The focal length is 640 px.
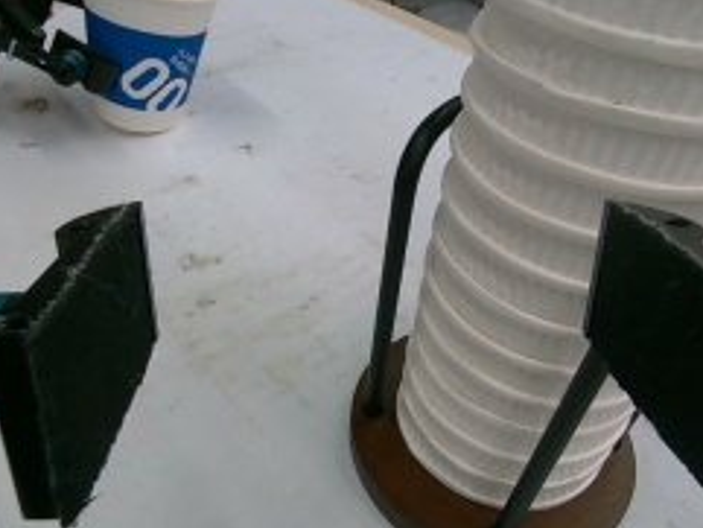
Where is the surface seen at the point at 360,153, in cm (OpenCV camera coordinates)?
(0.5, -7.2, 41.4)

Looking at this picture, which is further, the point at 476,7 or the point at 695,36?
the point at 476,7

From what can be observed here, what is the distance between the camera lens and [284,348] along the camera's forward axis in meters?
0.278

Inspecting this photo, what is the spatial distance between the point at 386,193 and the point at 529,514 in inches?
8.29

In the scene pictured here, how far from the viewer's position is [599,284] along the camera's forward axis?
0.113 m

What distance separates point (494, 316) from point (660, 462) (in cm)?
13.1

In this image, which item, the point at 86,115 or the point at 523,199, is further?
the point at 86,115

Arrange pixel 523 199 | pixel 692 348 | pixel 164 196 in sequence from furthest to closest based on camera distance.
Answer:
1. pixel 164 196
2. pixel 523 199
3. pixel 692 348

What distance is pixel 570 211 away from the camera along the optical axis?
14.4cm

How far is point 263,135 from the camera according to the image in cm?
42.2

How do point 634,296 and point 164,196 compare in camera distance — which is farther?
point 164,196

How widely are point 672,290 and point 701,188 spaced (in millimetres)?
54

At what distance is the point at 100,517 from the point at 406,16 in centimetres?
54.1

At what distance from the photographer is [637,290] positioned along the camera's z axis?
100mm

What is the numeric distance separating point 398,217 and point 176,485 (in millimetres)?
126

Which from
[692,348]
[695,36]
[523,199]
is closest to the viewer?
[692,348]

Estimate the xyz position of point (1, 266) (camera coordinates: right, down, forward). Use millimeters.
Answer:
(-172, 1, 303)

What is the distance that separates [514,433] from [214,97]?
351mm

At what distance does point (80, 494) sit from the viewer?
0.078 m

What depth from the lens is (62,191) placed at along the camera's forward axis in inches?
13.97

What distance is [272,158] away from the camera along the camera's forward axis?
1.309 ft

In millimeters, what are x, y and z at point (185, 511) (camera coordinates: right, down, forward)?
(-58, 86, 216)

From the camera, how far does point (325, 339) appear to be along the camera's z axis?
285 millimetres
